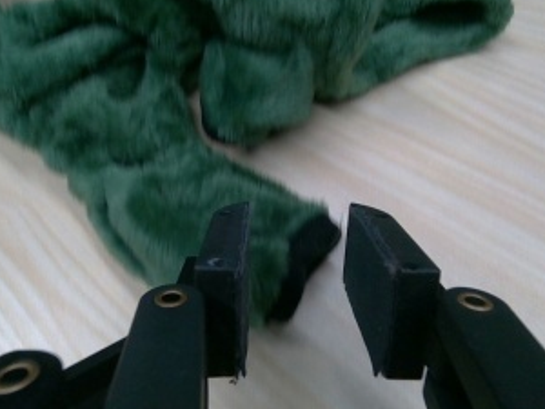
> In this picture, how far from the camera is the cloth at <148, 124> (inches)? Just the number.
6.3
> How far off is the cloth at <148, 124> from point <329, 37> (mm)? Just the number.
79
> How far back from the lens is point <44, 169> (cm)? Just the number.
17.8
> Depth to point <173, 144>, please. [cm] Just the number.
16.1
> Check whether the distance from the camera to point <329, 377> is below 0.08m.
No.
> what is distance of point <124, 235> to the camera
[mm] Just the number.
141
